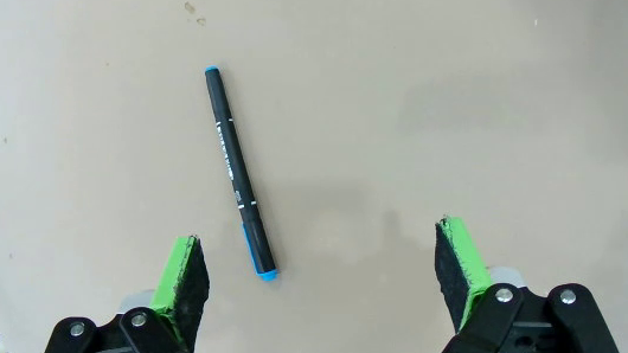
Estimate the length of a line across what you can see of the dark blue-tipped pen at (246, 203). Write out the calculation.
Physical size ≈ 13.0 cm
Edge pixels: (207, 67), (268, 279)
Size in pixels = √((268 - 207)² + (279 - 67)²) = 221 px
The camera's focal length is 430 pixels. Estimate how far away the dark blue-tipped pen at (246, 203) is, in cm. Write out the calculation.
Distance from the camera = focal length × physical size / size in pixels = 430 × 13.0 / 221 = 25.3 cm
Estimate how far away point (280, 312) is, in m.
0.240
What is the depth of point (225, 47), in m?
0.263
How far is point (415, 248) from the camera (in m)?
0.231
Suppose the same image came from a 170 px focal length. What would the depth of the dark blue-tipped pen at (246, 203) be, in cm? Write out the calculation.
Distance from the camera = focal length × physical size / size in pixels = 170 × 13.0 / 221 = 10.0 cm
